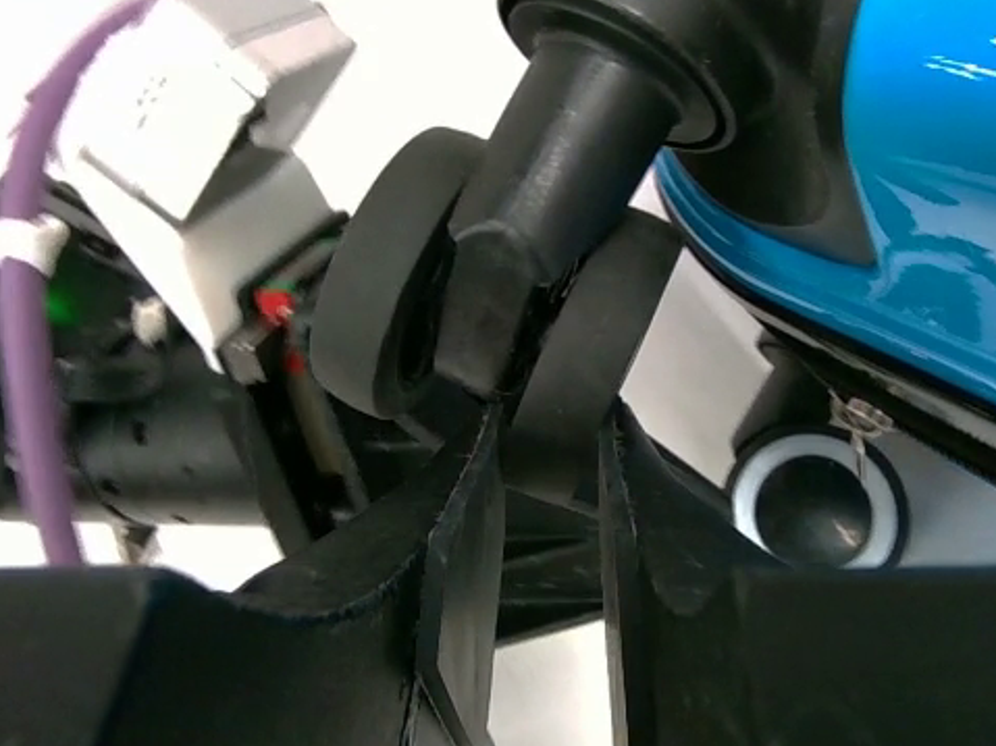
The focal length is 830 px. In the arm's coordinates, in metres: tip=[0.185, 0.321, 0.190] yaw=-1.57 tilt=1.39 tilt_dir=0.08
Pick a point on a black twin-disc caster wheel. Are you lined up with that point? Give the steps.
Black twin-disc caster wheel: at (373, 329)
Where the gripper would land if it went straight down: (760, 585)
Offset right in the image ≈ -0.023 m
Offset up in the image ≈ 0.013 m
Image right, in the arm's axes = (cos(yaw), sin(yaw)) = (cos(-1.57), sin(-1.57)) = (0.001, -1.000)
Image up, in the arm's axes = (-sin(yaw), cos(yaw)) = (1.000, 0.001)
Move = offset right × image right + offset up × image up = -0.023 × (0.001, -1.000) + 0.013 × (1.000, 0.001) = (0.013, 0.023) m
New position = tip + move = (0.185, 0.321) + (0.013, 0.023) = (0.198, 0.344) m
Distance to move = √(0.013² + 0.023²) = 0.026 m
Lined up (within 0.02 m)? 0.026 ≥ 0.02, so no
